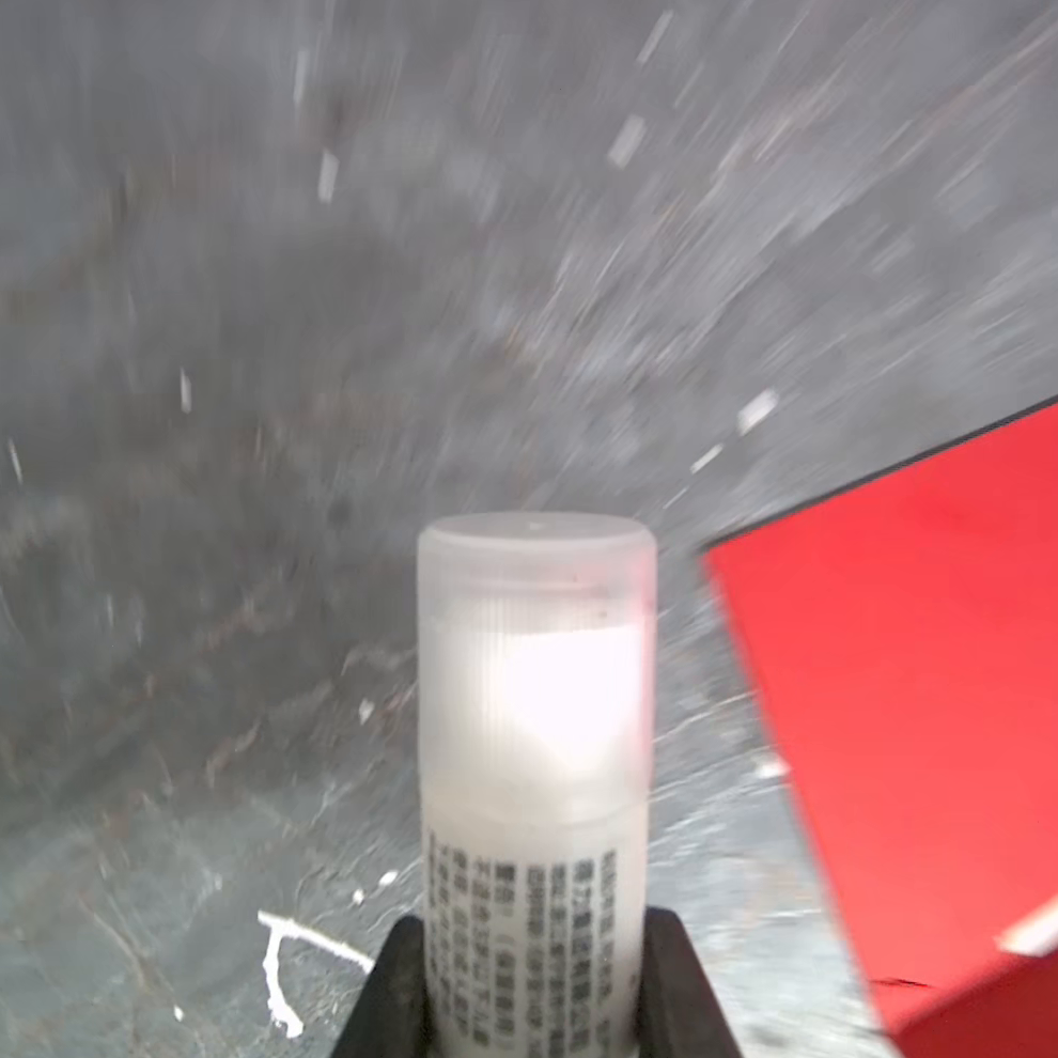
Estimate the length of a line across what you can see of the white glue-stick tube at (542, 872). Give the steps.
Real span ≈ 2.4 cm
Opposite edges: (426, 871), (644, 873)
Span in the image = √((644 - 426)² + (873 - 871)²) = 218 px
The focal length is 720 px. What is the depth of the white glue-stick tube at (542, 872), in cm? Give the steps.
Depth = focal length · real span / span in the image = 720 · 2.4 / 218 = 7.9 cm
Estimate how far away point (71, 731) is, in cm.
15.9
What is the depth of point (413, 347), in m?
0.172
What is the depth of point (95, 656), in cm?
16.1
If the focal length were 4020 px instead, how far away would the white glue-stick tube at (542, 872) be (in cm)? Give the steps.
Depth = focal length · real span / span in the image = 4020 · 2.4 / 218 = 44.3 cm
